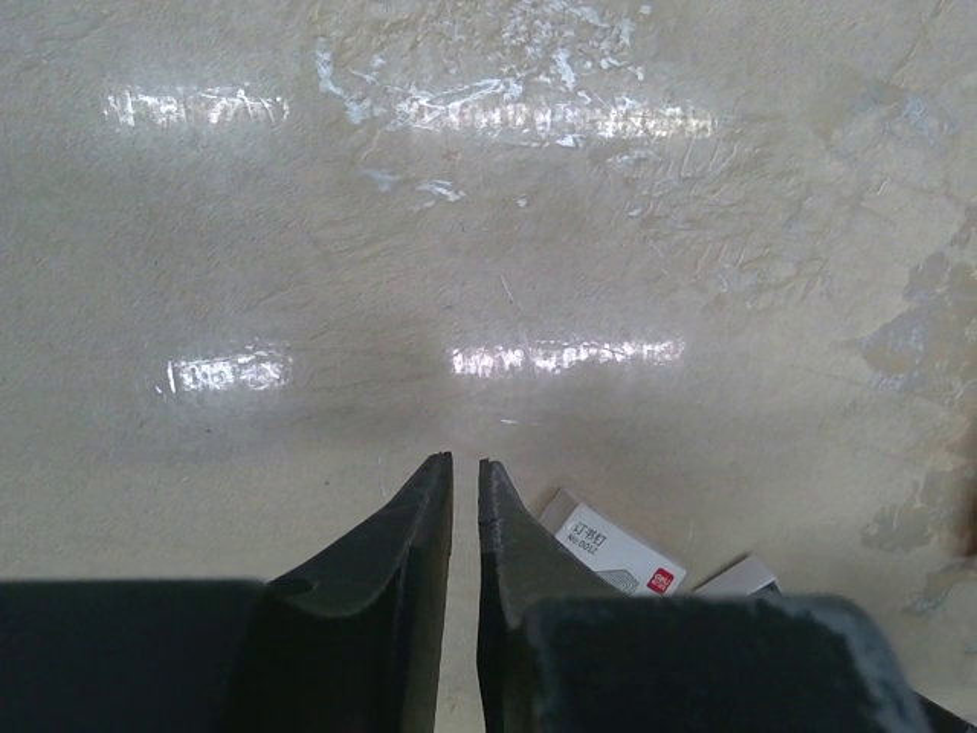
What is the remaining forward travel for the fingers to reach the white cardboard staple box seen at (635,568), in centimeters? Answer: 0.5
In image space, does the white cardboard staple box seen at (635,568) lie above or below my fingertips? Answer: below
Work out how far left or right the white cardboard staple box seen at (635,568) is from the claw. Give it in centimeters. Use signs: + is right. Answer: 5.6
